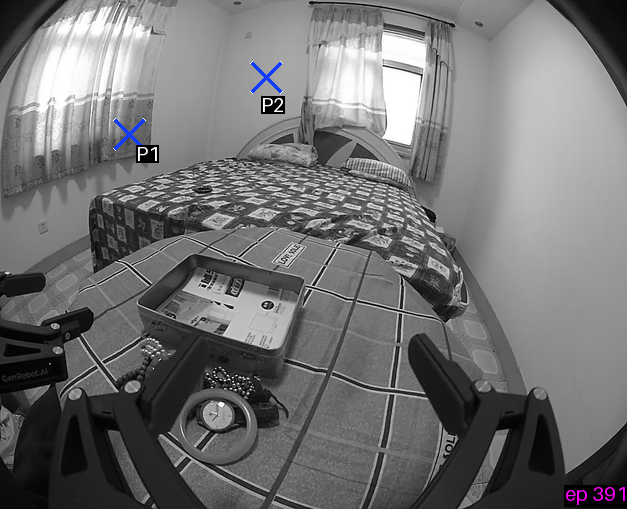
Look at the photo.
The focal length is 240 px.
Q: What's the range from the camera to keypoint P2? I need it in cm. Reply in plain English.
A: Estimated at 204.5cm.
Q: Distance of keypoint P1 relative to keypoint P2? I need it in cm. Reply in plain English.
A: 158.3cm or so.
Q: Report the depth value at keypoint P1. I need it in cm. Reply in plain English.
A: About 142.9cm.
